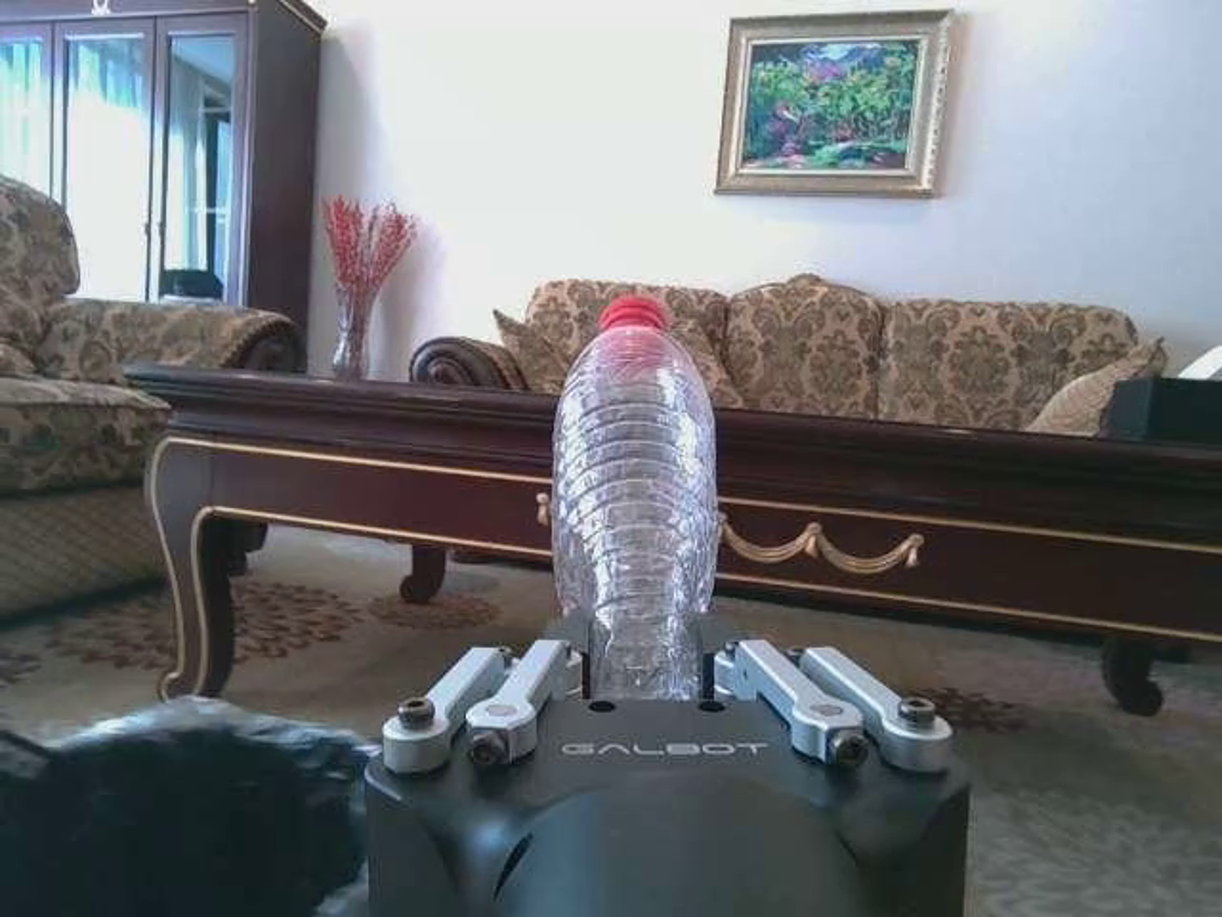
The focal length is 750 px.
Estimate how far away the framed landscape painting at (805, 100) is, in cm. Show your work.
True size ~ 80.1 cm
Opposite edges: (724, 99), (946, 104)
Size in pixels = sqrt((946 - 724)**2 + (104 - 99)**2) = 222 px
Distance from the camera = focal length * true size / size in pixels = 750 * 80.1 / 222 = 270.6 cm
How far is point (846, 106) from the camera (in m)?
2.769
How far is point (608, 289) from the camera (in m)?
2.705
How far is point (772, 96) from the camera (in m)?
2.833
